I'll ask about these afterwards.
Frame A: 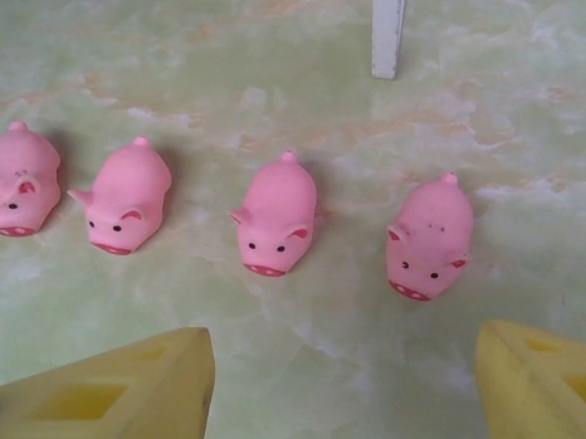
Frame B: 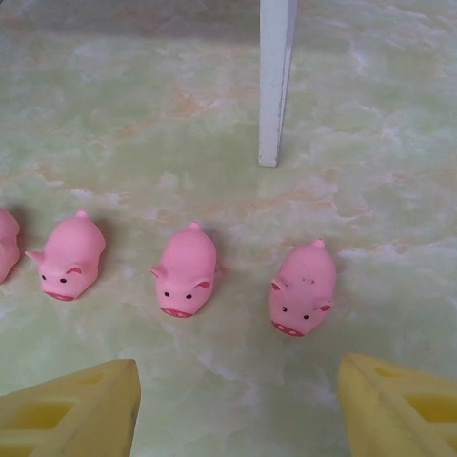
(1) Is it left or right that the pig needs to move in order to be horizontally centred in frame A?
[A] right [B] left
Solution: A
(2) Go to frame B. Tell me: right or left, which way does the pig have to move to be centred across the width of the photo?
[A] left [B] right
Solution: B
